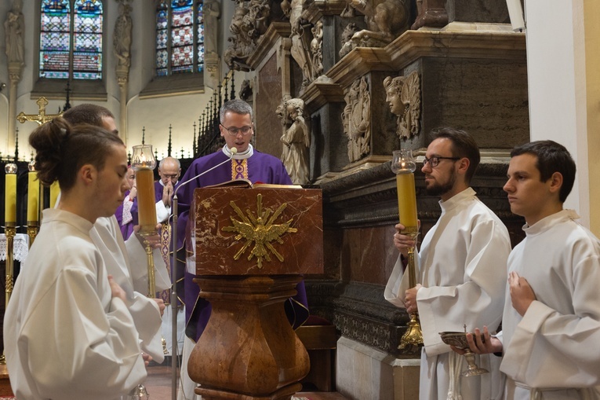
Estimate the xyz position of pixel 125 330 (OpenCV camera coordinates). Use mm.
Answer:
(-532, 396, 2264)

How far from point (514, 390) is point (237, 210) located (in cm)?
147

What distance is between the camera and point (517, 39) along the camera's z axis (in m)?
5.76

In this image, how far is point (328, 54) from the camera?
25.0 feet

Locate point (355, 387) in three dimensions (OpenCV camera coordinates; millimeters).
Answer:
(425, 1425, 5684)

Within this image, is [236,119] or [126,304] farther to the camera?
[236,119]

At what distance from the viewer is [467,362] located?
326cm

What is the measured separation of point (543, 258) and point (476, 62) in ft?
11.0

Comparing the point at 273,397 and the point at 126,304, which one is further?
the point at 273,397

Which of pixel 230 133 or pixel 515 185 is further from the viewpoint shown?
pixel 230 133

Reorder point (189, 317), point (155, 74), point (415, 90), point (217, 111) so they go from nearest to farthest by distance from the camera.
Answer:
point (189, 317) < point (415, 90) < point (217, 111) < point (155, 74)

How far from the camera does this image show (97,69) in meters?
23.3

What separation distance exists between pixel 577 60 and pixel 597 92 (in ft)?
0.65

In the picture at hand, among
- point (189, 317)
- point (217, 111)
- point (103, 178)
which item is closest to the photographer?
point (103, 178)

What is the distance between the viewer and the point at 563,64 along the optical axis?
3.94 metres

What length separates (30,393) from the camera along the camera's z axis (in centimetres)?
213

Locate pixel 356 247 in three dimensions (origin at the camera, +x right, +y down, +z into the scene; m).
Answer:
(0.48, 0.40, 6.29)

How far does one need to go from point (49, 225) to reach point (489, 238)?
1.90 metres

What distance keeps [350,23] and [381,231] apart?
2408 millimetres

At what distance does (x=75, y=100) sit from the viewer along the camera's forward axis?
22.9 meters

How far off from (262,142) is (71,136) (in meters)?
8.36

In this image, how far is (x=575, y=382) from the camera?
2.60m

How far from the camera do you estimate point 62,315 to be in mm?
2074
